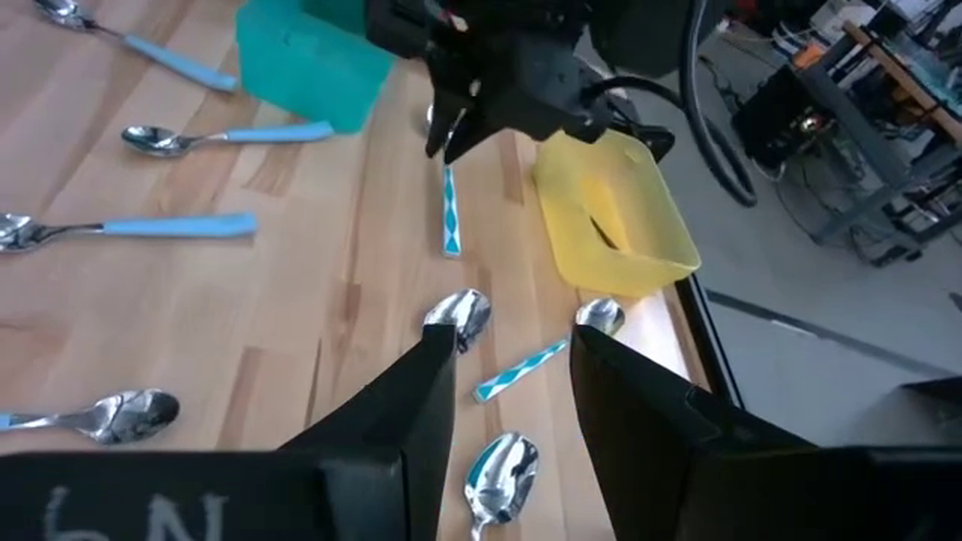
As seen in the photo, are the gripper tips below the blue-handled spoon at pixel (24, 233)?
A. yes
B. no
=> A
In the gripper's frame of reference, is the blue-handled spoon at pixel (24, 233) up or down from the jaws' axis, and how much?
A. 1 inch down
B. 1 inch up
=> A
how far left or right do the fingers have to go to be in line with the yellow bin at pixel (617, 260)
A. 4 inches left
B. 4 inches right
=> B
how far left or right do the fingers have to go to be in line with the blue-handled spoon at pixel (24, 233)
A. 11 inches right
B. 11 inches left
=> B
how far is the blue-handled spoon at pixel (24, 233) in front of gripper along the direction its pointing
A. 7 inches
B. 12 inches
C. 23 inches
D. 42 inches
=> A
